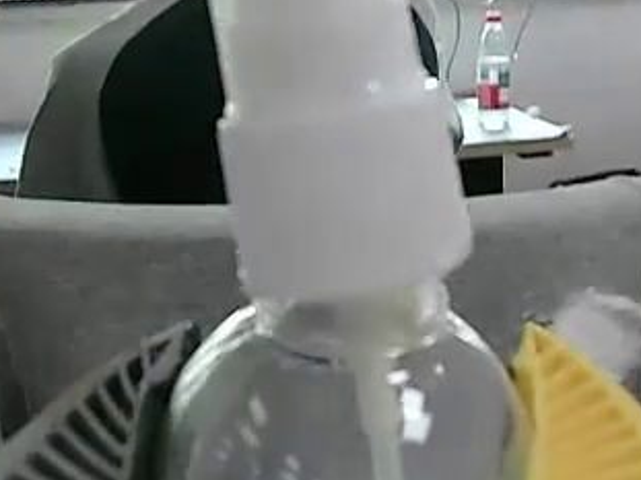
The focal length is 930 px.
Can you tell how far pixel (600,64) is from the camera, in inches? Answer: The camera is 81.9 in from pixel (600,64).
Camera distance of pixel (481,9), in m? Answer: About 2.009 m from the camera.
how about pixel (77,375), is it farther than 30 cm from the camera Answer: yes
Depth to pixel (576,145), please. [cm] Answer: About 212.0 cm from the camera.
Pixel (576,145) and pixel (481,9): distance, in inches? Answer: My estimate is 15.2 in.
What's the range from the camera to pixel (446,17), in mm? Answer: It's about 2010 mm away.
